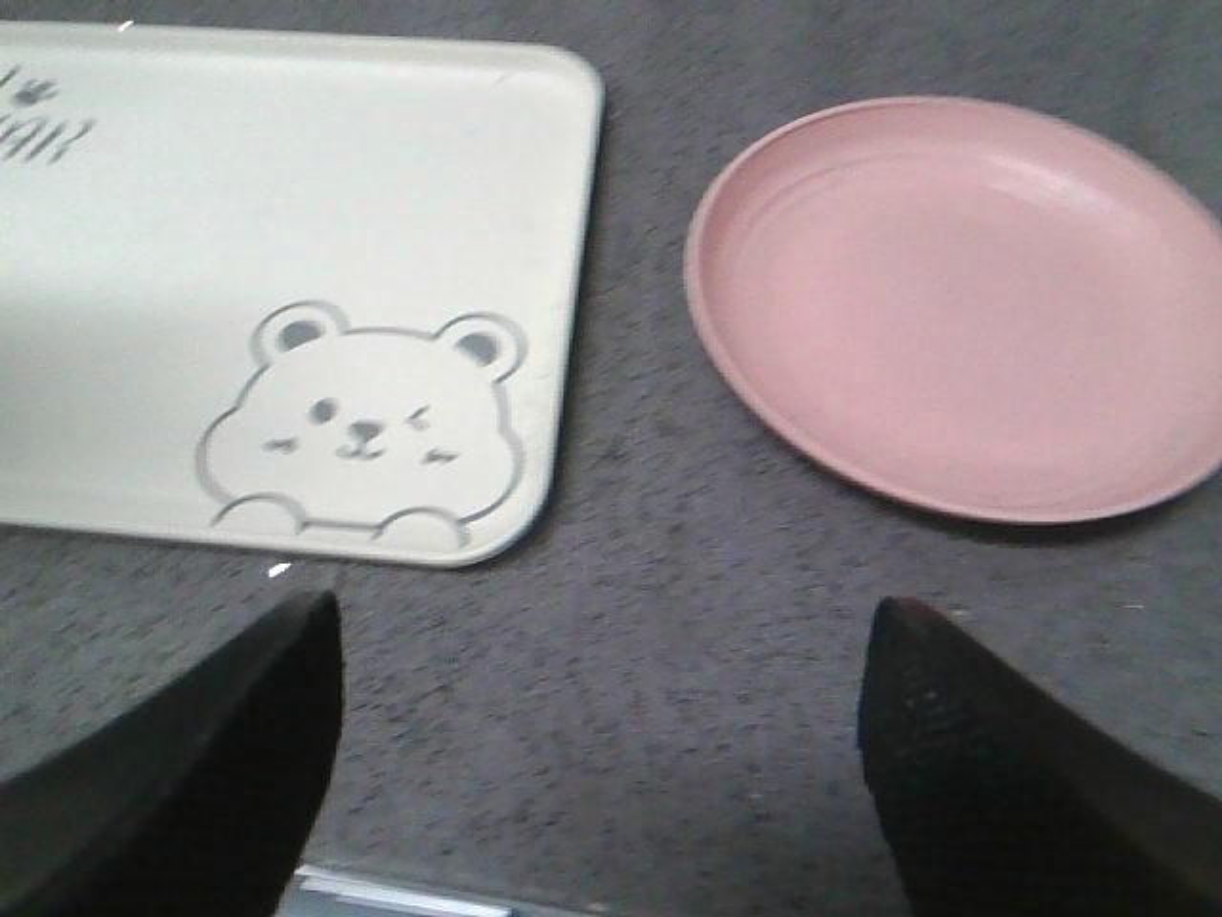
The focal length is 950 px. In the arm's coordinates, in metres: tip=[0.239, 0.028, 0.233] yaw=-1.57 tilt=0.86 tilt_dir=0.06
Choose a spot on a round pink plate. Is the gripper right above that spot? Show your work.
Round pink plate: at (957, 295)
Going straight down, the gripper lands at: (631, 818)
Gap right in the picture ≈ 0.123 m
Gap up in the picture ≈ 0.185 m
Picture right, in the arm's axes = (cos(yaw), sin(yaw)) = (cos(-1.57), sin(-1.57)) = (0.001, -1.000)
Picture up, in the arm's axes = (-sin(yaw), cos(yaw)) = (1.000, 0.001)
Move = gap right * picture right + gap up * picture up = 0.123 * (0.001, -1.000) + 0.185 * (1.000, 0.001) = (0.185, -0.123) m
New position = tip + move = (0.239, 0.028) + (0.185, -0.123) = (0.424, -0.095) m
Length of the move = sqrt(0.185^2 + (-0.123)^2) = 0.222 m
Lined up (within 0.02 m)? 0.222 >= 0.02, so no
